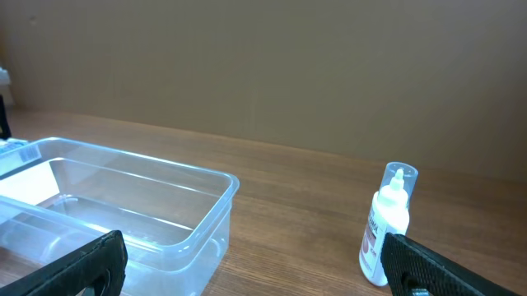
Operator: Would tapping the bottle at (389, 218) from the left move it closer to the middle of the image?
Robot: No
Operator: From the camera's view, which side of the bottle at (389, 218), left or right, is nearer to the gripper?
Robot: Left
